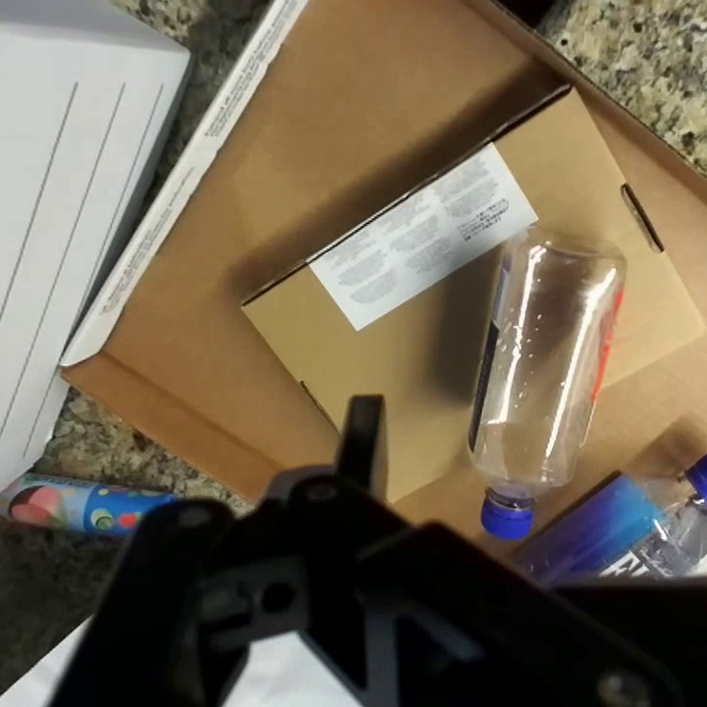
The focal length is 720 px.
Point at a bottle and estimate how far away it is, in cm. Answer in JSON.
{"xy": [562, 273], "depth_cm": 35.4}
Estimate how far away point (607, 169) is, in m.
0.39
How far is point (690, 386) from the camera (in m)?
0.46
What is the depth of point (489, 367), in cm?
38.3
